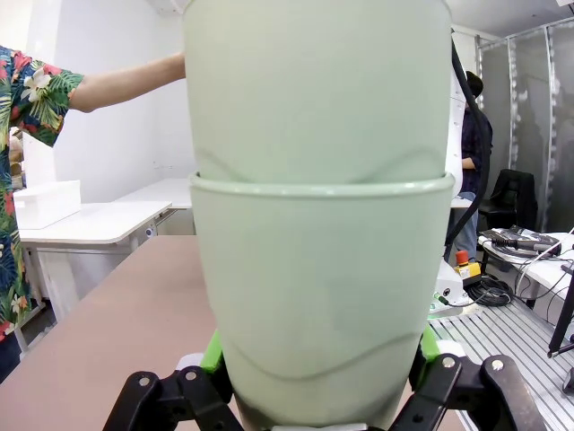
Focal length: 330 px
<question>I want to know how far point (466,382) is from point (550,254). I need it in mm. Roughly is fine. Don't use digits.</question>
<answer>One thousand one hundred nine millimetres.</answer>
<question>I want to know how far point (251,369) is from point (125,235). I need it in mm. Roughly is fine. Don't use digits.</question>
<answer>One thousand sixty-nine millimetres.</answer>
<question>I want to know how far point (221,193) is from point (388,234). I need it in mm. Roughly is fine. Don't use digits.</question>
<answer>Thirty-eight millimetres.</answer>
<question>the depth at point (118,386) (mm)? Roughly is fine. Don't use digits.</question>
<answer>Three hundred forty-one millimetres.</answer>
